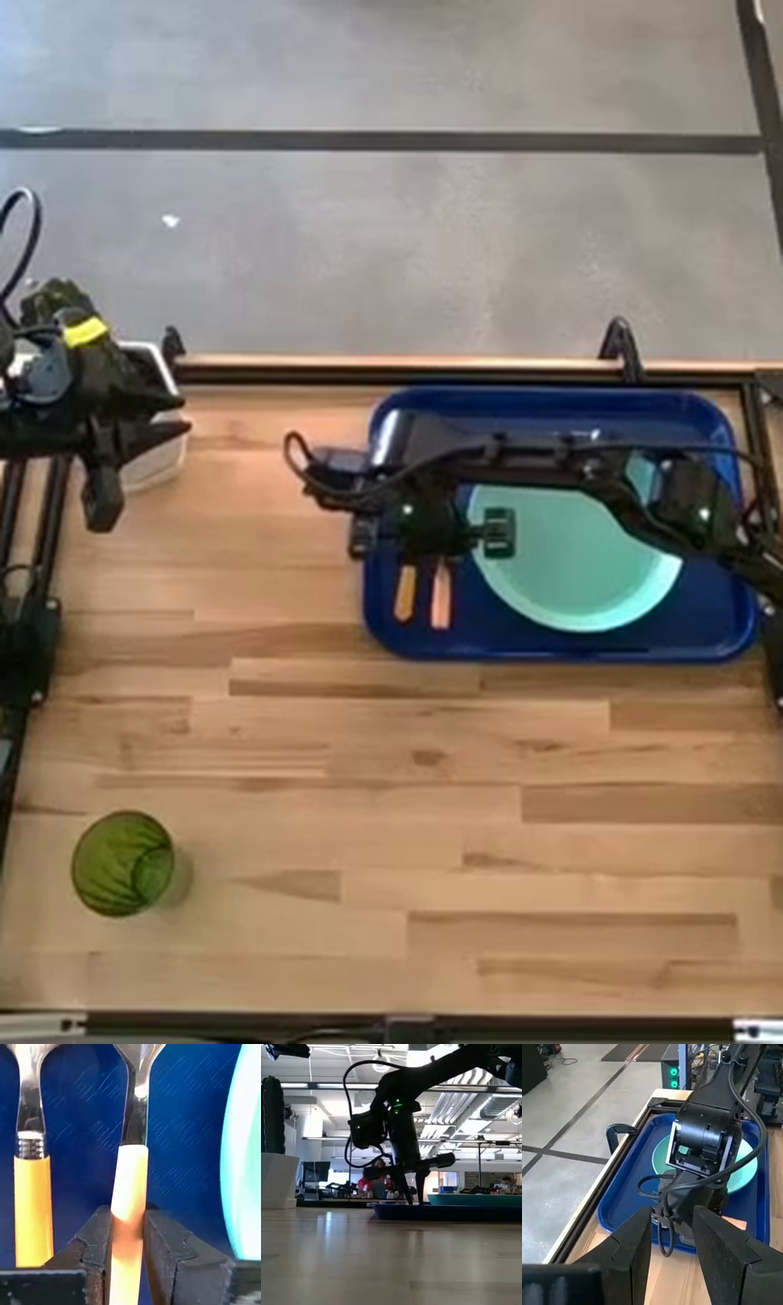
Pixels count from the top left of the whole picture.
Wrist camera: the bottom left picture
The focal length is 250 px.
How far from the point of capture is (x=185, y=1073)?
0.103m

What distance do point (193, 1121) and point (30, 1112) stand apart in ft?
0.224

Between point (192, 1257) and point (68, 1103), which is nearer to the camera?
point (192, 1257)

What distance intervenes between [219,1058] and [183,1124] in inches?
1.14

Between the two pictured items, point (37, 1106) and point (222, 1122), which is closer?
point (37, 1106)

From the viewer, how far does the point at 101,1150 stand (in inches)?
4.14

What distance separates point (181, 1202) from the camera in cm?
12.7

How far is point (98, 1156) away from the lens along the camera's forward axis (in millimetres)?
106

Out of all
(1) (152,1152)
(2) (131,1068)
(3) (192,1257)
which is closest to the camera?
(3) (192,1257)

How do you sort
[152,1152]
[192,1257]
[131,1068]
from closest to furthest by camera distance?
[192,1257], [131,1068], [152,1152]

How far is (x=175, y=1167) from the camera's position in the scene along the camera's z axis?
0.388 feet

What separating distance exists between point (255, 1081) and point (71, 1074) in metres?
0.066

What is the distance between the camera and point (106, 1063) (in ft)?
0.304

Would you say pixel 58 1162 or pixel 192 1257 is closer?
pixel 192 1257

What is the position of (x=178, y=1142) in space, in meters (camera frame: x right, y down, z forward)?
(0.021, -0.014, 0.113)

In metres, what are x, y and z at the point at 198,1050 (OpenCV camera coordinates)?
(0.027, -0.049, 0.101)

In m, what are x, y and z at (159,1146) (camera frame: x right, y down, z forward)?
(0.012, -0.012, 0.112)

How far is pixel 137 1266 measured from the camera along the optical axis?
4.24 inches

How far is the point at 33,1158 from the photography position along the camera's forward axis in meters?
0.092

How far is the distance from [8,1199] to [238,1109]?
0.321ft

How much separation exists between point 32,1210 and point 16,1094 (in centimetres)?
4.6

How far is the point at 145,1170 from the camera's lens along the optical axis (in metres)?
0.095

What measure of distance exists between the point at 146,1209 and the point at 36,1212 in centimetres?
4.6
